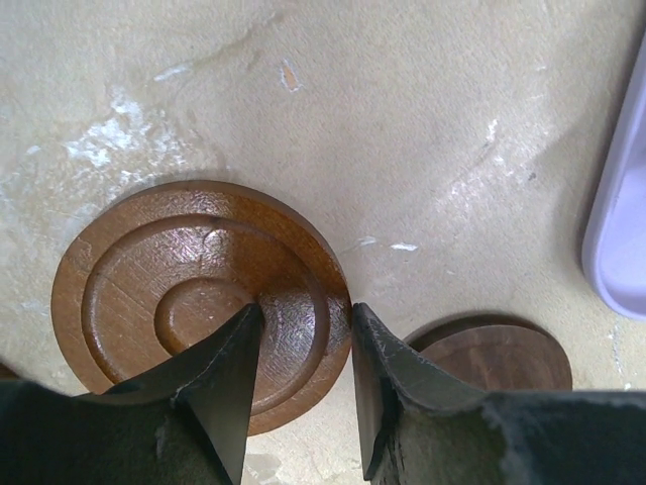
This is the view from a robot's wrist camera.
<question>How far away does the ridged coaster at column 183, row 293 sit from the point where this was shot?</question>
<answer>14.4cm</answer>
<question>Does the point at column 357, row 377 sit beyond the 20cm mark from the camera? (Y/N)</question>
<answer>N</answer>
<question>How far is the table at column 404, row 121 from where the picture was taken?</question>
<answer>13.3cm</answer>
